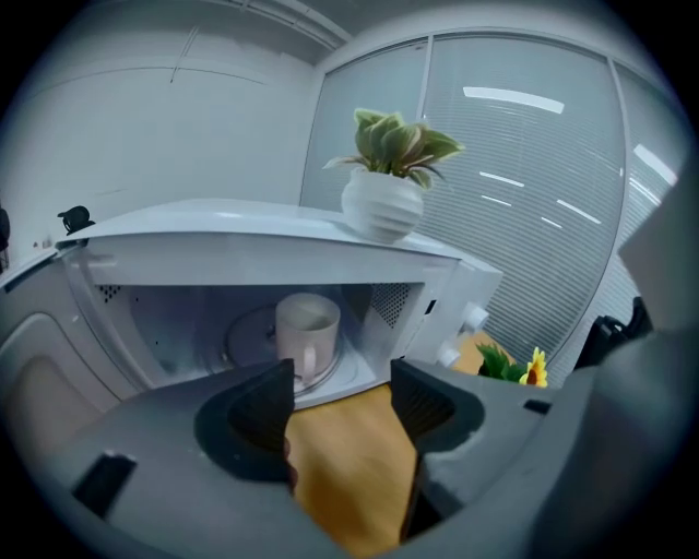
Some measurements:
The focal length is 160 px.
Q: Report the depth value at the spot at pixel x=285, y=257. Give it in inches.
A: ~4 in
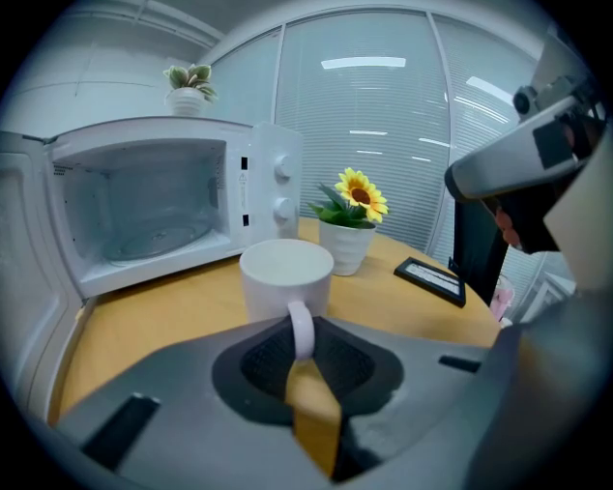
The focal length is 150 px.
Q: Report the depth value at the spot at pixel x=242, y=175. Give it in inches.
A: ~9 in
